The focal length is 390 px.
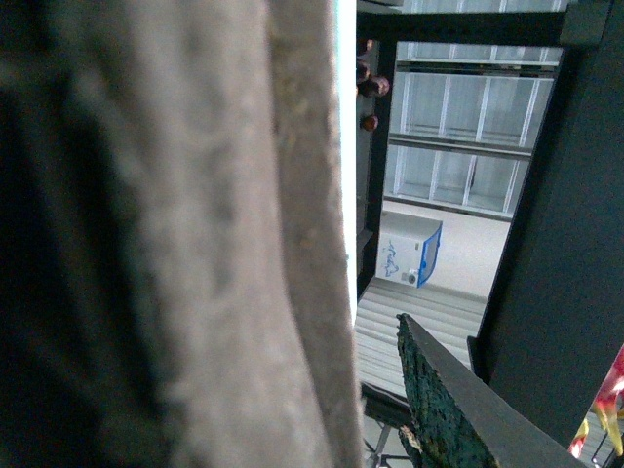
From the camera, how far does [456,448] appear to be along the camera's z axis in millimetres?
69

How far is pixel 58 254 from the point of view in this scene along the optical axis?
0.06 metres

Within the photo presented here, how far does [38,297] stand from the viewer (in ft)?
0.20

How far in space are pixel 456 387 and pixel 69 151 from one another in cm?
7.8

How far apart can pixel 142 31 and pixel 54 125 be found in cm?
2.0

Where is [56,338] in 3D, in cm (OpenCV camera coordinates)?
(-4.2, 1.6, 6.3)

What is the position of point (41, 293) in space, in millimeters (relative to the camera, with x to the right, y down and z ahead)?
(-43, 9, 62)

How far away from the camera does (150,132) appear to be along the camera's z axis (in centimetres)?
6.2

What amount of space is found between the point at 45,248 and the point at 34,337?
15 millimetres

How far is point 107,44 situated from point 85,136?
1.4 centimetres

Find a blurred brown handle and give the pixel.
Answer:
(195,245)

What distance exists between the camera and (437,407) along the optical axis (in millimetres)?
76

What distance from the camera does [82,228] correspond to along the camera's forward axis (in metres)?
0.06

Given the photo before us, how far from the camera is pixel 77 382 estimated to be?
0.06 meters

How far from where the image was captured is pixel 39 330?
0.06m
